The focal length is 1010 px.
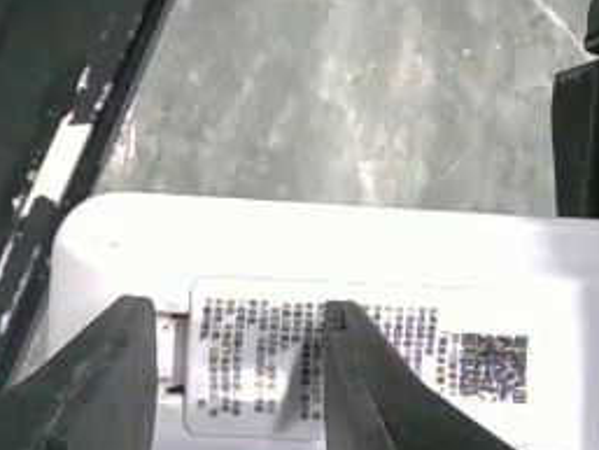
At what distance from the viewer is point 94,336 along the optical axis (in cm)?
12.5

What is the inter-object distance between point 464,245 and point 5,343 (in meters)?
0.213

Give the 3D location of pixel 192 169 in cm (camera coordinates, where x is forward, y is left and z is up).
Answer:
(36.0, 3.9, 2.0)

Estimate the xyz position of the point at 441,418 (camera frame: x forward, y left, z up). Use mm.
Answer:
(98, -14, -18)

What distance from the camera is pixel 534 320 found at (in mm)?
160

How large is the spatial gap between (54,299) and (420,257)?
57 mm

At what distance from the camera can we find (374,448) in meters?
0.091

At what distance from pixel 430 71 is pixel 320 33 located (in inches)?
1.95

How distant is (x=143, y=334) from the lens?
134mm

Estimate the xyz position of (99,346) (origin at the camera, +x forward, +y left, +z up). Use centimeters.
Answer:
(12.0, 2.4, -1.4)

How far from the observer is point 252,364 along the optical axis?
0.503 ft

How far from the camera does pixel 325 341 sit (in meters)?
0.140

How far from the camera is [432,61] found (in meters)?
0.406

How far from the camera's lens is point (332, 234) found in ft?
0.516

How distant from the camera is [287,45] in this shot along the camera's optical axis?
14.94 inches
